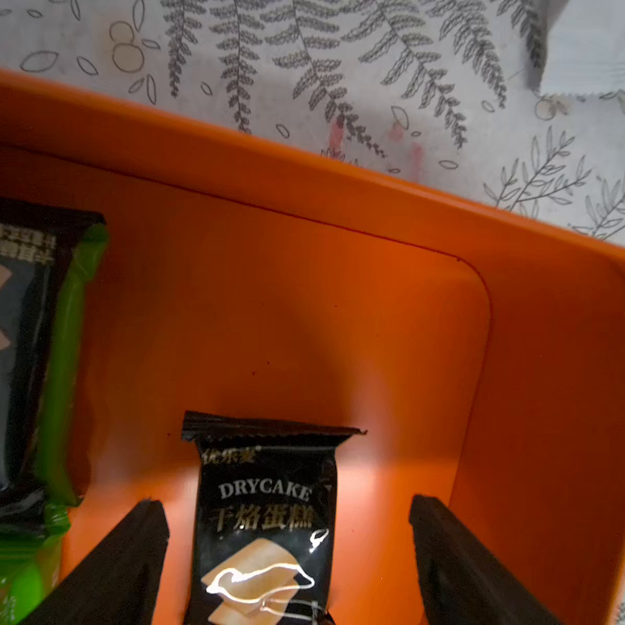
How should I move — left/right, up/down — so the gripper aims at the storage box @ [560, 378]? Reply in plain English.
Slide 7.3 centimetres right and 3.2 centimetres up.
Find the left/right offset of the black cookie packet @ [263, 540] relative to the tips of the gripper. Reply in plain English.
For the black cookie packet @ [263, 540]: 0.6 centimetres left.
Would the storage box @ [560, 378] remain out ahead of the end effector after it moves 3 centimetres forward? Yes or no?
No
Need depth of the black cookie packet @ [263, 540] from the camera. Reply in plain English.
Depth: 10.6 centimetres.
Teleop check: in the wrist view, should I jog up or down to line up with the black cookie packet @ [263, 540], and how far? Reply in plain English.
Go 1.6 centimetres down.
